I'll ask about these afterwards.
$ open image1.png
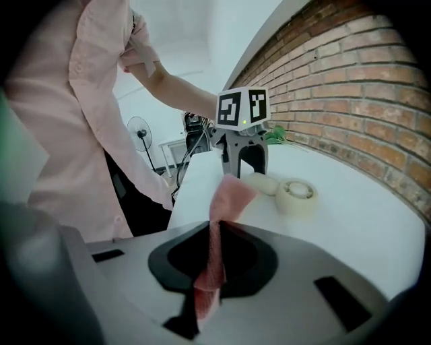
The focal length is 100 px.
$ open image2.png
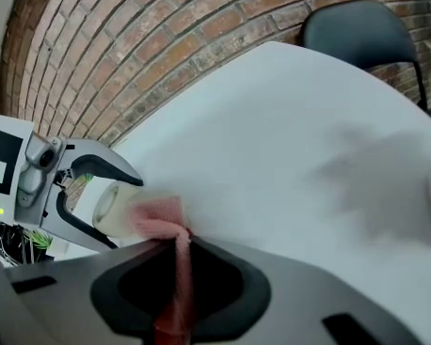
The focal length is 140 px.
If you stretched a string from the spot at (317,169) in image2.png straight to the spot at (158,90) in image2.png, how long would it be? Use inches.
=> That's roughly 17.6 in.
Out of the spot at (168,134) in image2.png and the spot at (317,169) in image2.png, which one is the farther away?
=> Farther: the spot at (168,134) in image2.png
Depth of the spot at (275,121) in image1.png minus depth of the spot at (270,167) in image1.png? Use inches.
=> by 12.6 in
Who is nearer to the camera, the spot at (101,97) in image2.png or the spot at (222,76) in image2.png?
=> Closer: the spot at (222,76) in image2.png
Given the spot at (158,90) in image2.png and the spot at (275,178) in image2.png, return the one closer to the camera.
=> The spot at (275,178) in image2.png is nearer the lens.
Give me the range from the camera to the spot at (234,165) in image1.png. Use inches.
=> It's about 7.3 in away.
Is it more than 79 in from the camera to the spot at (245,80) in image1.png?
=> no
